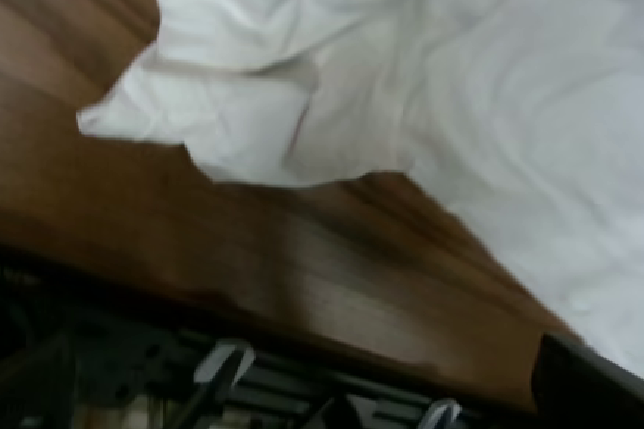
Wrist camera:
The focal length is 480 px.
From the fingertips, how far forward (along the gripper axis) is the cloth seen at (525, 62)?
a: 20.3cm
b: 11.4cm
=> a
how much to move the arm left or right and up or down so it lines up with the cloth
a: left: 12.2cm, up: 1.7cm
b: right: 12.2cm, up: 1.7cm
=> b
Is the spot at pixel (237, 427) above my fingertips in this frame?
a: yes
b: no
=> b
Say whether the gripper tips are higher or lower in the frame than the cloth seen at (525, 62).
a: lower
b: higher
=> a
